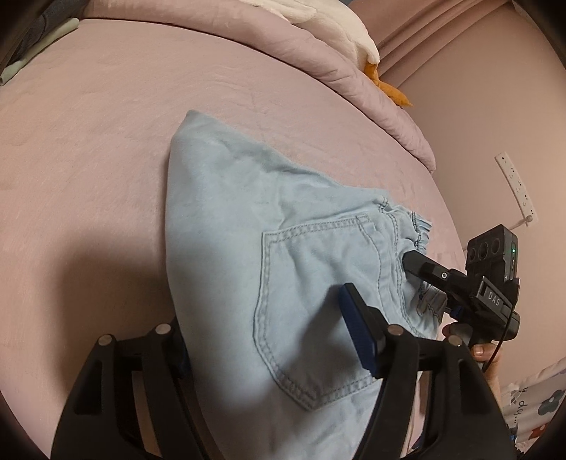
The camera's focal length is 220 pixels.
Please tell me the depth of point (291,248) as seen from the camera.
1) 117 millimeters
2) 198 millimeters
1)

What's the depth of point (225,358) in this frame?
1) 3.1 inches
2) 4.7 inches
1)

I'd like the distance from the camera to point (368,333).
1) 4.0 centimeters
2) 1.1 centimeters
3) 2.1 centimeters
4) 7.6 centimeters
4)

